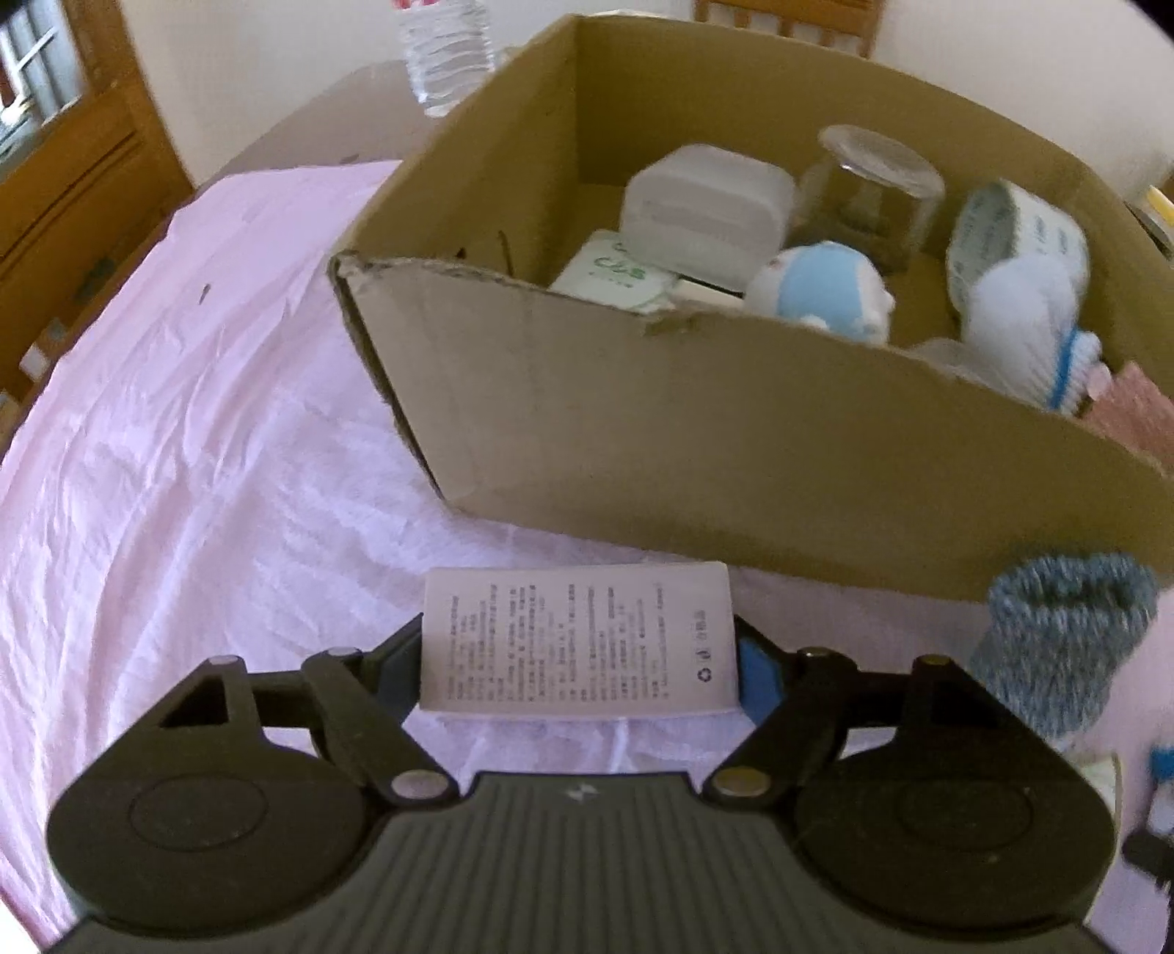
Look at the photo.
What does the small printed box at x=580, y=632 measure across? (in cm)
~3.6 centimeters

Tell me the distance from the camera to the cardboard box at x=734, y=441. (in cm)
~9.7 centimeters

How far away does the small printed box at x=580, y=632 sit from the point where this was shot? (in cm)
~12.3 centimeters

